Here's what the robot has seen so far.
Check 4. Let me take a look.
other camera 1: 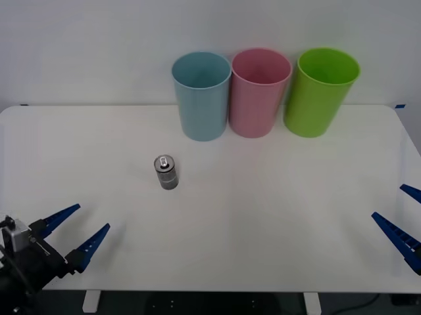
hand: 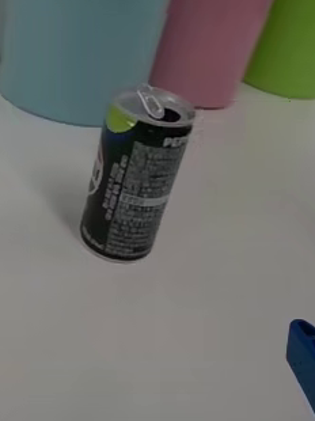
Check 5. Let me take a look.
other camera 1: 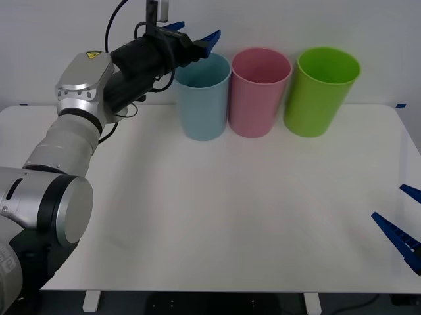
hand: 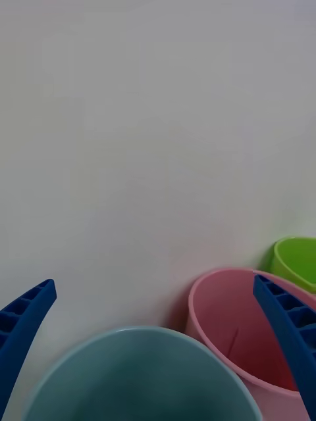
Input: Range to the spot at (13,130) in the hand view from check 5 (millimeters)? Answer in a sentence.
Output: Looking through the camera, the spot at (13,130) in the hand view from check 5 is about 147 millimetres away.
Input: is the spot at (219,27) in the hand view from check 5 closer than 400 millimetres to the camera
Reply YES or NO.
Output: YES
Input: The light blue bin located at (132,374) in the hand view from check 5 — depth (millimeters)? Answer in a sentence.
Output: Measured from the camera, the light blue bin located at (132,374) in the hand view from check 5 is 246 millimetres away.
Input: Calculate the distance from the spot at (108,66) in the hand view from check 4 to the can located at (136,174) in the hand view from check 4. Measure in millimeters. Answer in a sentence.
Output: The spot at (108,66) in the hand view from check 4 and the can located at (136,174) in the hand view from check 4 are 199 millimetres apart.
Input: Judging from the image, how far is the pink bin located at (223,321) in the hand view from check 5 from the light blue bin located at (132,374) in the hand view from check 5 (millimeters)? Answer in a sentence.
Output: The 3D distance between the pink bin located at (223,321) in the hand view from check 5 and the light blue bin located at (132,374) in the hand view from check 5 comes to 152 millimetres.
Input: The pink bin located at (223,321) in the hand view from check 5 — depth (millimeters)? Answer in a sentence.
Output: Seen from the camera, the pink bin located at (223,321) in the hand view from check 5 lies at a depth of 347 millimetres.
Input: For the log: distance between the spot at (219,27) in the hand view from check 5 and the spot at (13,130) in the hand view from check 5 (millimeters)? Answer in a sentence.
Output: Going straight from the spot at (219,27) in the hand view from check 5 to the spot at (13,130) in the hand view from check 5 covers 171 millimetres.
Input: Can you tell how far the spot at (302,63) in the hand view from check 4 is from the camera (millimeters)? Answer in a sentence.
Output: The z-distance from the camera to the spot at (302,63) in the hand view from check 4 is 692 millimetres.
